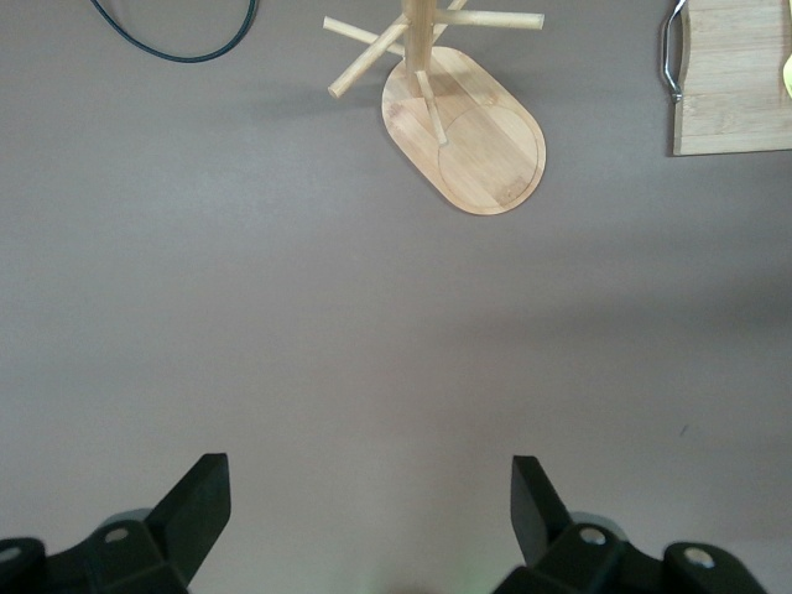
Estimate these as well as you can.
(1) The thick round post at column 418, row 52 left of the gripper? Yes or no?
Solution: no
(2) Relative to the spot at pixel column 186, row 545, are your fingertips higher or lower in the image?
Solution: higher
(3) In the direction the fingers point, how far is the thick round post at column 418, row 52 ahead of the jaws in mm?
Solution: 262
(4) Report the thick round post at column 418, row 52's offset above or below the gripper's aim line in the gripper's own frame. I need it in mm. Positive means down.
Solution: -251
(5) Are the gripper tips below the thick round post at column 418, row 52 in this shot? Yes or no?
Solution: yes
